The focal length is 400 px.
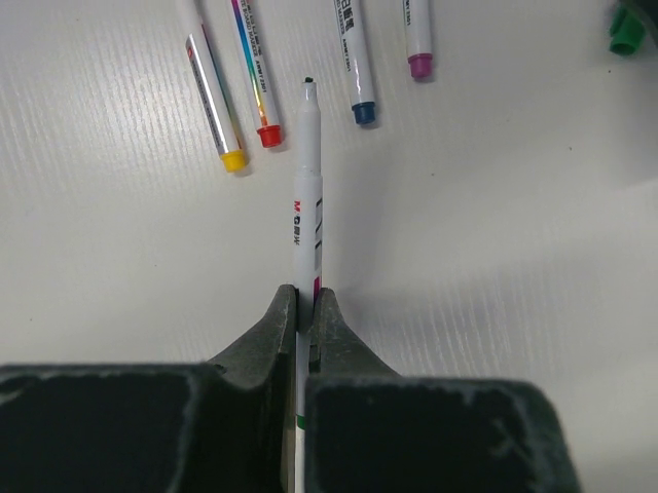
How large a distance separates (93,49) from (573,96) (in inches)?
8.50

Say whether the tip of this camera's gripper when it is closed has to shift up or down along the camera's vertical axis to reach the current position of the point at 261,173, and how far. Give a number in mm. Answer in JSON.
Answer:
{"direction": "up", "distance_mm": 54}

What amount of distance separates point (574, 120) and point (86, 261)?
0.235 metres

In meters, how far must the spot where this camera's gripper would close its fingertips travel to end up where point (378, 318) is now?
0.051

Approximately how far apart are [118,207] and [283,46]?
106mm

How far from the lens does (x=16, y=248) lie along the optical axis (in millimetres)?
191

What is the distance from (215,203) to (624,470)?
9.49 inches

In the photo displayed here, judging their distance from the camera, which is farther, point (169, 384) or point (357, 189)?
point (357, 189)

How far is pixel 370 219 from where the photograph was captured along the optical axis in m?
0.186

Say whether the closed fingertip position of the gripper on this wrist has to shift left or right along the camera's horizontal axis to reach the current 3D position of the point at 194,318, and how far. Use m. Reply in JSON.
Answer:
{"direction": "left", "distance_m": 0.065}

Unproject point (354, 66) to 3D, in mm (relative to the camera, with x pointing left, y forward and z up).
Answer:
(-11, 170, 78)

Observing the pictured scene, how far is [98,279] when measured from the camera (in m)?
0.192

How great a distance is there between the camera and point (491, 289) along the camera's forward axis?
7.46 inches

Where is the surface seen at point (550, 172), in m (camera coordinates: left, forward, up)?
(-0.102, 0.182, 0.035)

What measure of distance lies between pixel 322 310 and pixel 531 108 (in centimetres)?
13.8

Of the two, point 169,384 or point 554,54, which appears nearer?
point 169,384

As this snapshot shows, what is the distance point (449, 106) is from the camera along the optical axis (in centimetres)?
17.9

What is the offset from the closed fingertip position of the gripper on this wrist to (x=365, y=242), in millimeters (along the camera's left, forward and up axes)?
(-16, 38, 22)

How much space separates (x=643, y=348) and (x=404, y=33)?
186 millimetres

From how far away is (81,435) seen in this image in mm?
31

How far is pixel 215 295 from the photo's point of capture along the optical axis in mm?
192

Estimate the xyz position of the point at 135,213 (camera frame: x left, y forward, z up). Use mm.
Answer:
(90, 187, 17)

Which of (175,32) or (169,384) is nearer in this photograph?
(169,384)

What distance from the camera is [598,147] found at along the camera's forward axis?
0.181 metres

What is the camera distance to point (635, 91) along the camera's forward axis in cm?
17.7
